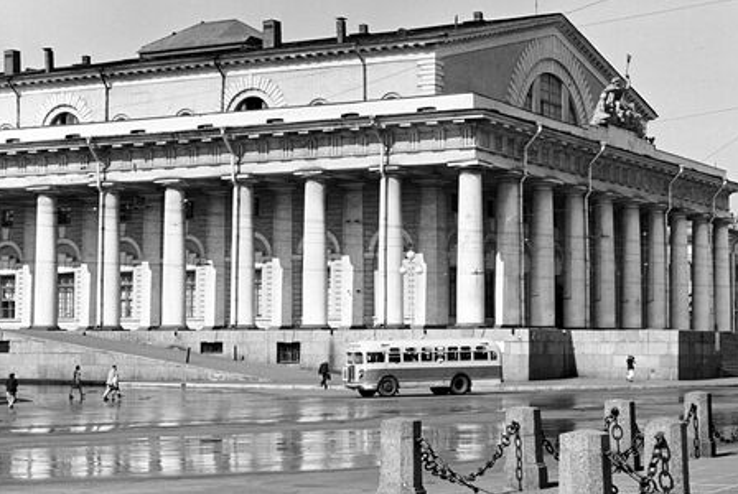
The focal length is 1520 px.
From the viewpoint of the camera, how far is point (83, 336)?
74.0m

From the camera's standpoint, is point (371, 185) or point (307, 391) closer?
point (307, 391)

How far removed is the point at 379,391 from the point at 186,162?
22.9 metres

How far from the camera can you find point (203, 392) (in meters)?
58.5

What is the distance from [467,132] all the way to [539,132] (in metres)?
5.33

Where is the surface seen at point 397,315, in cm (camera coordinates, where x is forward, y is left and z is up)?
(7027, -133, -315)

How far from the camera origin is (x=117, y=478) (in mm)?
22832

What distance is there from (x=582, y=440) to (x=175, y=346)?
2412 inches

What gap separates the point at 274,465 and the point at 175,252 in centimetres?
5150

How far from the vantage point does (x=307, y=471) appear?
23823 mm

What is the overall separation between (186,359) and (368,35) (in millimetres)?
20645

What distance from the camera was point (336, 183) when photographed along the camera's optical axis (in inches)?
3004

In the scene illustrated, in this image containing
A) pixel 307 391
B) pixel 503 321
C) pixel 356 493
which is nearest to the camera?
pixel 356 493

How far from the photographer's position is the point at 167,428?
118 ft

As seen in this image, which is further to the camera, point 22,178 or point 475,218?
point 22,178

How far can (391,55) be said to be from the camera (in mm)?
76050

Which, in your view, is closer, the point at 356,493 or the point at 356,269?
the point at 356,493

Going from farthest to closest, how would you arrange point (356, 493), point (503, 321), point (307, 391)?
1. point (503, 321)
2. point (307, 391)
3. point (356, 493)

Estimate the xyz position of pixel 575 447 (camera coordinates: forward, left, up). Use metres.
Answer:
(12.99, -1.76, -1.71)

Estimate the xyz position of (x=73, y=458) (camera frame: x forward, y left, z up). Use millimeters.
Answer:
(26695, 5110, -3657)

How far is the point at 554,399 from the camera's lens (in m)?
51.0

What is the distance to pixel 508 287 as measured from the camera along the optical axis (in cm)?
7134

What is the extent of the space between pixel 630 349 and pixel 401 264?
11914 millimetres
